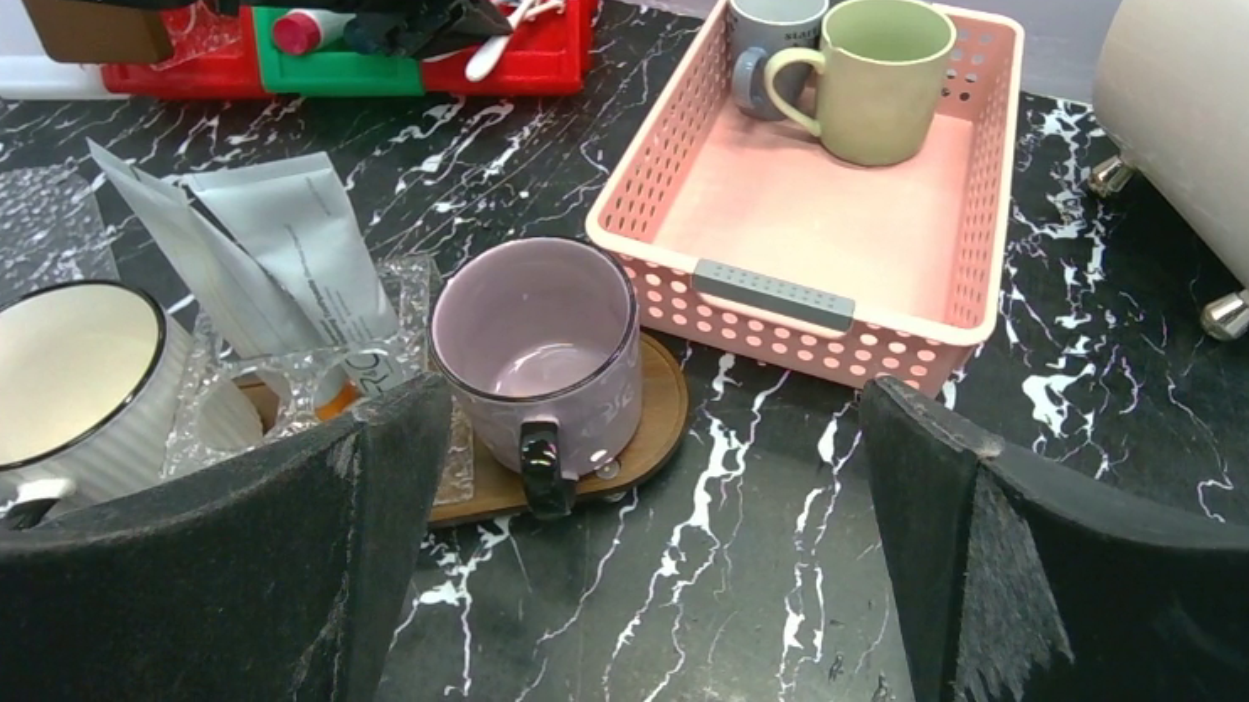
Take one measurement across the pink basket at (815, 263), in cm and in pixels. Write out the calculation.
Physical size ~ 21.1 cm
Edge pixels: (624, 156), (1006, 212)
Size in the image = sqrt((1006 - 624)**2 + (212 - 156)**2) = 386 px
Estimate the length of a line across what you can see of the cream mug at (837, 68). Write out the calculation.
Physical size ~ 11.2 cm
Edge pixels: (777, 52), (939, 96)
Size in the image = sqrt((939 - 777)**2 + (96 - 52)**2) = 168 px
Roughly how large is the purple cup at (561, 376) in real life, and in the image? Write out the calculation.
Physical size ~ 11.2 cm
Edge pixels: (497, 246), (605, 463)
Size in the image = sqrt((605 - 497)**2 + (463 - 246)**2) = 242 px
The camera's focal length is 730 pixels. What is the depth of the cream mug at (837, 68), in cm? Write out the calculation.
Depth = focal length * physical size / size in the image = 730 * 11.2 / 168 = 48.7 cm
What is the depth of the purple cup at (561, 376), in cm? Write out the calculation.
Depth = focal length * physical size / size in the image = 730 * 11.2 / 242 = 33.8 cm
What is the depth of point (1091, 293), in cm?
46.0
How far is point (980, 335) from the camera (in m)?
0.338
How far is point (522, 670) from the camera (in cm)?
32.9
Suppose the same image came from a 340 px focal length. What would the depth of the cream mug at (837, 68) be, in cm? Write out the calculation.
Depth = focal length * physical size / size in the image = 340 * 11.2 / 168 = 22.7 cm
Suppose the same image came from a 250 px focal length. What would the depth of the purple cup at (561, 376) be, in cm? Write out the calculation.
Depth = focal length * physical size / size in the image = 250 * 11.2 / 242 = 11.6 cm
